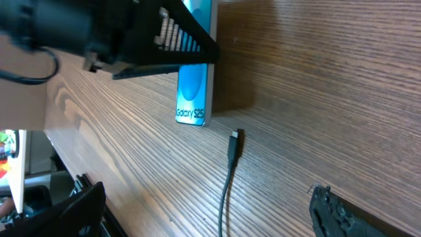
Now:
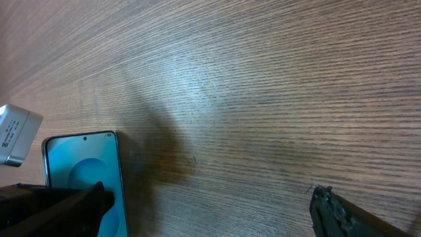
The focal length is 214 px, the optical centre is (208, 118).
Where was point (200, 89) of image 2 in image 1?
out of view
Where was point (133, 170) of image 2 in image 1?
[231, 59]
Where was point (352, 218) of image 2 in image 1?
on the gripper
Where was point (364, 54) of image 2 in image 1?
out of view
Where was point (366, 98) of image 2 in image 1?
out of view
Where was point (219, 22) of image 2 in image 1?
out of view
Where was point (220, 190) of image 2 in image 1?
[337, 93]
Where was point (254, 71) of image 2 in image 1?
out of view
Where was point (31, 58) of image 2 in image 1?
out of view
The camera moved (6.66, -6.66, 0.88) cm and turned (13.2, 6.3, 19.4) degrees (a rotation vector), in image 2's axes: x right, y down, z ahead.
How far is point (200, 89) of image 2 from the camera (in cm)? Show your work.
Same point in image 1: out of view, so can't triangulate
Depth ≈ 17.6 cm
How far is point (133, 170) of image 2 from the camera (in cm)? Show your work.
Same point in image 1: (231, 59)
Lens distortion: small
Without the rotation = (231, 59) rotated by (-13.2, -6.3, -19.4) degrees = (195, 109)
Disparity in x = 195 - 133 = 62 px
Pixels from centre = 195 - 208 = -13 px
Depth = (focal length * move right - pixels from centre * move ahead) / disparity = (214 * 6.66 - (-13) * 0.88) / 62 = (1425.24 - (-11.44)) / 62 = 1436.68 / 62 = 23.2 cm
